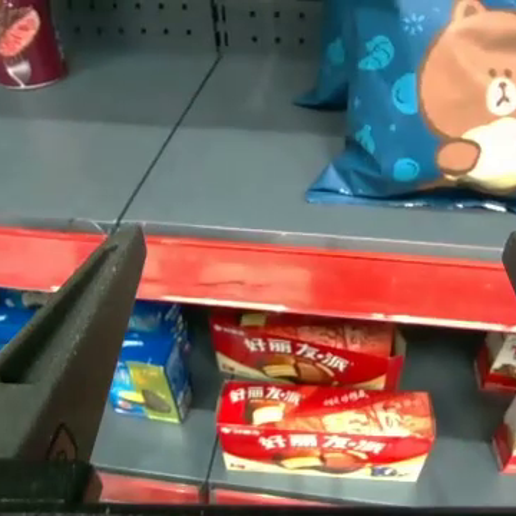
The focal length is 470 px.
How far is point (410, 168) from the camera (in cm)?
28.4
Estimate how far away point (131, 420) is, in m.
0.651
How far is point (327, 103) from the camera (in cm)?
39.8
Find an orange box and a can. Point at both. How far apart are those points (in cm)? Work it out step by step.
Orange box: pixel (340, 432), depth: about 53.1 cm
Can: pixel (12, 23), depth: about 39.9 cm
Offset across the image: about 49.5 cm
Depth offset = 53.1 - 39.9 = 13.2 cm
Distance = sqrt(offset across the image^2 + depth offset^2) = sqrt(49.5^2 + 13.2^2) = 51.2 cm
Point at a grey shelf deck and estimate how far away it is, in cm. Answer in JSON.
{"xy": [460, 482], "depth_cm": 58.6}
